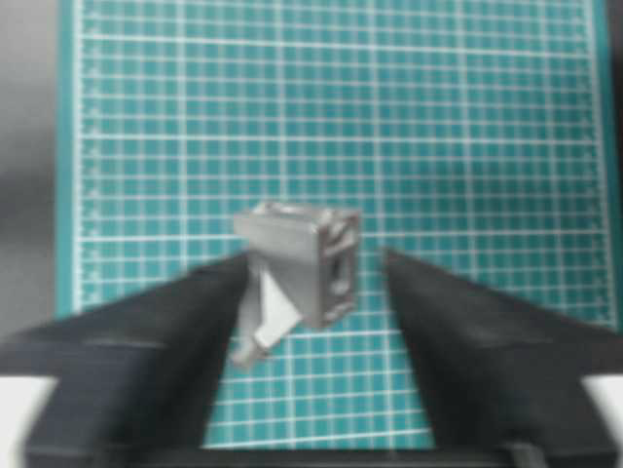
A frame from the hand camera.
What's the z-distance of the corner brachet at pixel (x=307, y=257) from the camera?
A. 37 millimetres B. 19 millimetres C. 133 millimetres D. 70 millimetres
C.
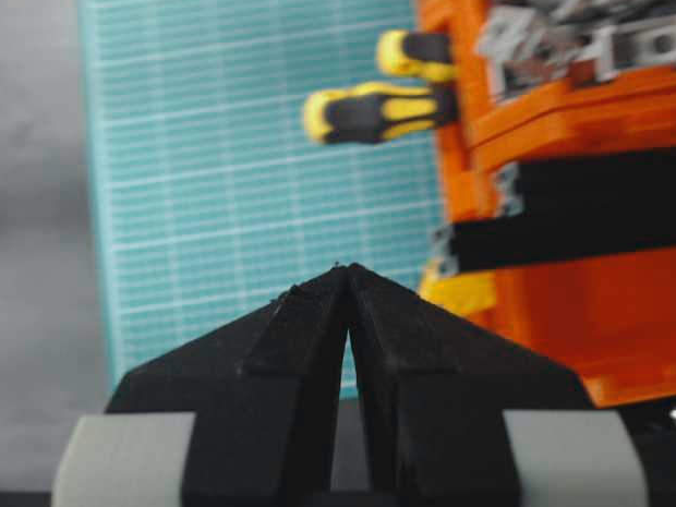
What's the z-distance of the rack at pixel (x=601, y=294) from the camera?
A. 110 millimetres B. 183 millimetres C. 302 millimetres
C.
